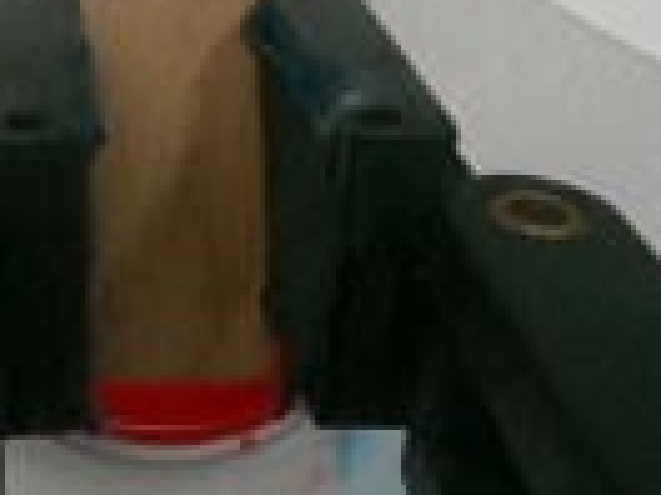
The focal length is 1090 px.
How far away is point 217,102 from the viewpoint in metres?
0.099

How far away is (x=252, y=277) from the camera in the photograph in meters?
0.102

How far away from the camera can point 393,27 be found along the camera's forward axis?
190 millimetres

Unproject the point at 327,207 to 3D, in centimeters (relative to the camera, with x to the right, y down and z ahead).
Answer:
(-0.1, -0.3, 8.7)

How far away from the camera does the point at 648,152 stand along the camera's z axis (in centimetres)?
19.0

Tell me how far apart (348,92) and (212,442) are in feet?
0.283

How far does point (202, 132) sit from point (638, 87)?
0.371 ft

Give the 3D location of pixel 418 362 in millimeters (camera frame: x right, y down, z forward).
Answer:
(6, 9, 90)

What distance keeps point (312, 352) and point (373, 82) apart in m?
0.023

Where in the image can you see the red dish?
[177,407]

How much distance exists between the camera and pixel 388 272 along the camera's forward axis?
0.292 feet

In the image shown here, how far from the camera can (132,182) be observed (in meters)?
0.098

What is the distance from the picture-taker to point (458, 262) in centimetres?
8.1

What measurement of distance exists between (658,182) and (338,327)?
113 millimetres

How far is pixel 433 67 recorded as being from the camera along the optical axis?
189mm
